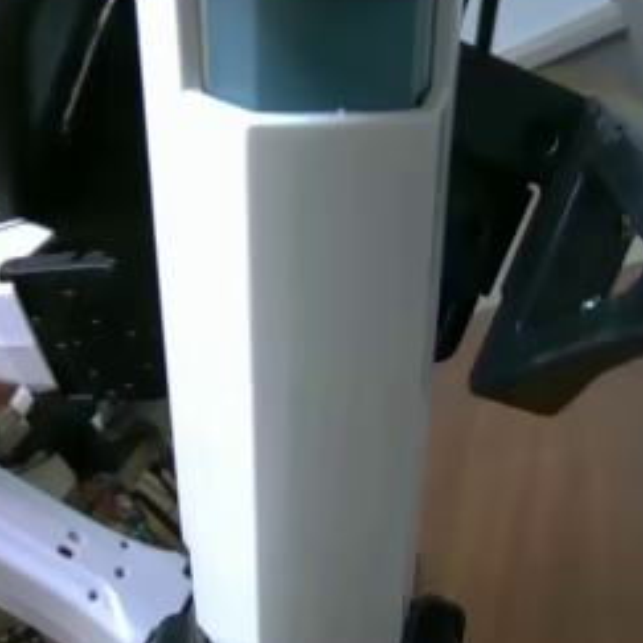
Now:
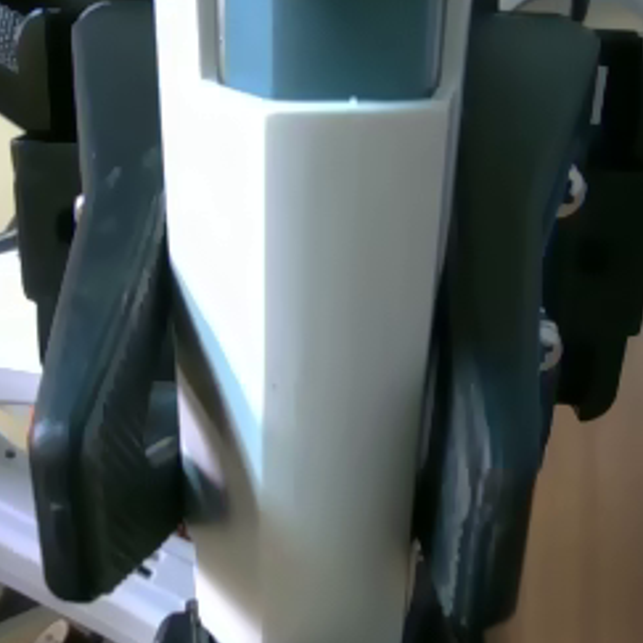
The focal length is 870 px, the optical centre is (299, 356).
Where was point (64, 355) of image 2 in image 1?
moved
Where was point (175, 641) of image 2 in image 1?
on the gripper
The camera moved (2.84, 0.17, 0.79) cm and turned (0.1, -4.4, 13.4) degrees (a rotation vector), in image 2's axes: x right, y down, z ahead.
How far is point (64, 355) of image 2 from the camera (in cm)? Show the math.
Match in image 1: it moved, so can't triangulate
Depth ≈ 7.4 cm
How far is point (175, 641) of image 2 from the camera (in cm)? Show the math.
Match in image 1: it moves with the camera, so can't triangulate
Depth ≈ 8.7 cm
